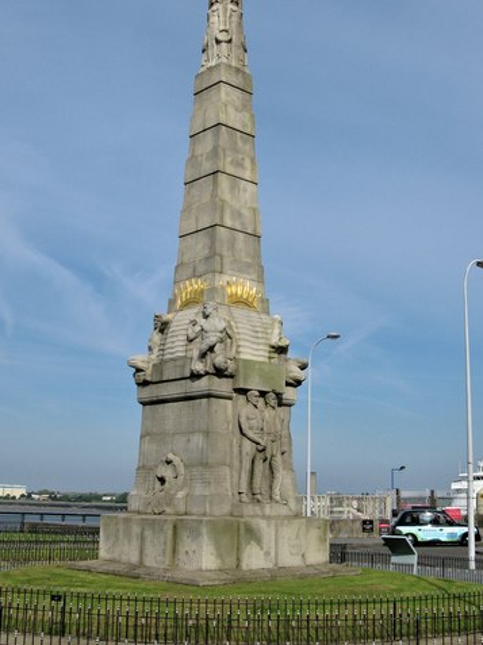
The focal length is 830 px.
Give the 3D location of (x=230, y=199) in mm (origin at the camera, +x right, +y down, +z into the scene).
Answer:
(-257, -2936, 19870)

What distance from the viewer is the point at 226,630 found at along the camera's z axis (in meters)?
11.8

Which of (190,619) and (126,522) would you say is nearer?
(190,619)

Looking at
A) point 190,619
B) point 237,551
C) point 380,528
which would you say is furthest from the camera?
point 380,528

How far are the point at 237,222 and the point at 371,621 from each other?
1033 centimetres

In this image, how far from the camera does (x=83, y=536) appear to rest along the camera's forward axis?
30.9 metres

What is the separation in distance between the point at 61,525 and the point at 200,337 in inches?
754

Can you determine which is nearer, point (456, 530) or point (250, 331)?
point (250, 331)

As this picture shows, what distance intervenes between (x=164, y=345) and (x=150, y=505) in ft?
12.1

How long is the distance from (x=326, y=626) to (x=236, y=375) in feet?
22.3

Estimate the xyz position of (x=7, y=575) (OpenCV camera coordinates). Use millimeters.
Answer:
(-4813, 5205, 17272)

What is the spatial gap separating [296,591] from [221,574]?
5.16ft

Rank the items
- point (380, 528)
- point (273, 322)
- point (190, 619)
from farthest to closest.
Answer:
1. point (380, 528)
2. point (273, 322)
3. point (190, 619)

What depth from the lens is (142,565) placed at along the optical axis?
17.3m

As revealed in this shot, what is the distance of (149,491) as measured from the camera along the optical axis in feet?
60.2

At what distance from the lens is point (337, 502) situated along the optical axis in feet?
172

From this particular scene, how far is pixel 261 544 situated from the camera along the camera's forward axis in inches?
670

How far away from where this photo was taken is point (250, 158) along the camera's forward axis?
67.7ft

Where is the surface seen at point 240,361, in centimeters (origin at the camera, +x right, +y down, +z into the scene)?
(-3, 84, 1790)

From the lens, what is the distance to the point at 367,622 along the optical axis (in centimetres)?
1206

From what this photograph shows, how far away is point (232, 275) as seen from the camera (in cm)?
1940

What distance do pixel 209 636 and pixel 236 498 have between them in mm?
5511

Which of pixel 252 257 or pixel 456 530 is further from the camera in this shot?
pixel 456 530
